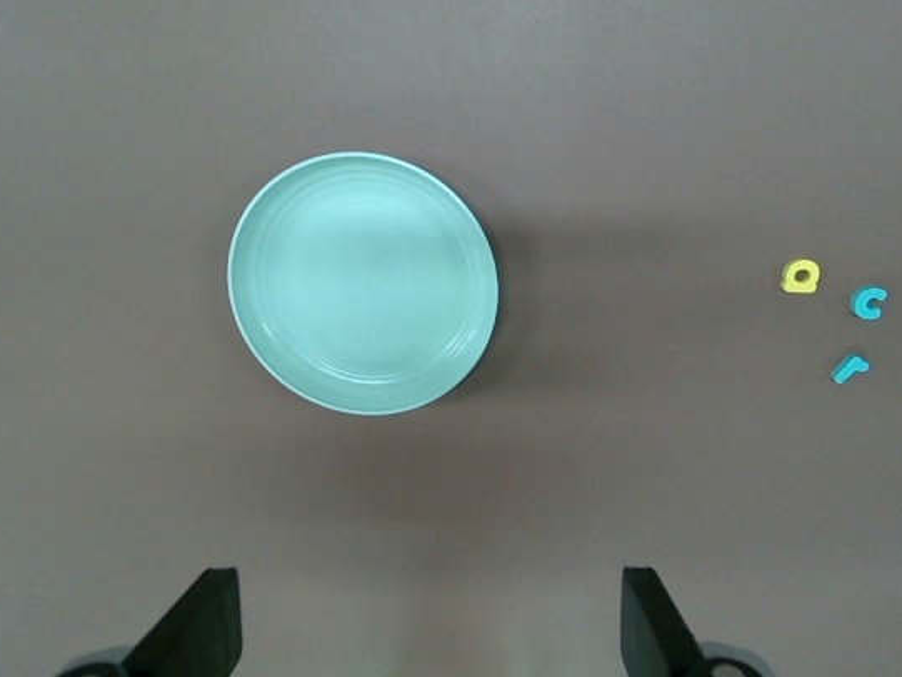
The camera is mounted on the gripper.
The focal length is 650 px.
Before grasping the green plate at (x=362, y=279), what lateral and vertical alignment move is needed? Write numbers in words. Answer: Left seven centimetres; up eight centimetres
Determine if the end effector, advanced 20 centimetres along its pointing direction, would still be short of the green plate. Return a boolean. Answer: True
